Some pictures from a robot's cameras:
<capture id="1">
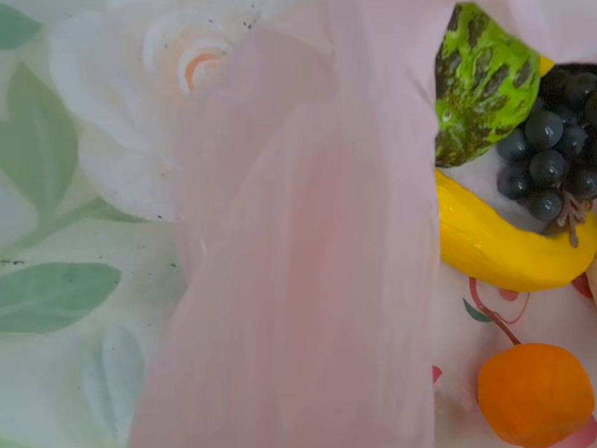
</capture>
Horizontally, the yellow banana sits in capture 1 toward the right.
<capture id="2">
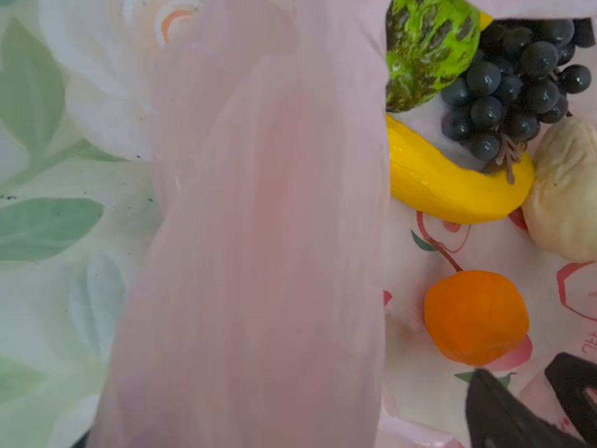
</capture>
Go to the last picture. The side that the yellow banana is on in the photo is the right.
